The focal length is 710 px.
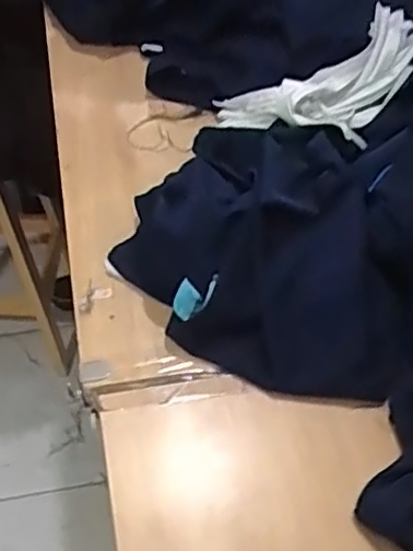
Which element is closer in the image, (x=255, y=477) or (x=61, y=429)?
(x=255, y=477)

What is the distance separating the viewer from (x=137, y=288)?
70.8 cm

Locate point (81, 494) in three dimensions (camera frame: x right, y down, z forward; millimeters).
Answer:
(-255, 446, 1429)

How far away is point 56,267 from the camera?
1.587 m

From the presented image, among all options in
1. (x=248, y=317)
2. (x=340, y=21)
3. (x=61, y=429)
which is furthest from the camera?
(x=61, y=429)

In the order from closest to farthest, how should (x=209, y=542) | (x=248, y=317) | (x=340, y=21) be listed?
(x=209, y=542)
(x=248, y=317)
(x=340, y=21)

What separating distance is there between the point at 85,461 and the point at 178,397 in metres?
0.910

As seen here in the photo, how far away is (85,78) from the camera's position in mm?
990

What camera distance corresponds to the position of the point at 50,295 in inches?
65.09

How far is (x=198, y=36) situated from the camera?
0.966m

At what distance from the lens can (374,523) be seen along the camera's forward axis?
0.555m

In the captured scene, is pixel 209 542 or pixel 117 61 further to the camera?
pixel 117 61

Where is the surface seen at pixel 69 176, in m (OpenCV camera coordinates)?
(-0.166, -0.119, 0.863)

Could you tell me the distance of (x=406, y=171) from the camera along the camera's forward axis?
69.3cm

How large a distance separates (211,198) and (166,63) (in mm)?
338

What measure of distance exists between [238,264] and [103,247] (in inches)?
6.72

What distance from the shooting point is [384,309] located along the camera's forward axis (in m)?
0.645

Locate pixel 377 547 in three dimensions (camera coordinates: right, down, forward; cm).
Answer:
(13.4, 21.2, 55.2)

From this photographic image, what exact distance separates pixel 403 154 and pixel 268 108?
0.580 feet

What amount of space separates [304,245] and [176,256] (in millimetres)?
122

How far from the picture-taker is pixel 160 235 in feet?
2.282

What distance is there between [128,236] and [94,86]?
0.316m

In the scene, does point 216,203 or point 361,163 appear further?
point 361,163
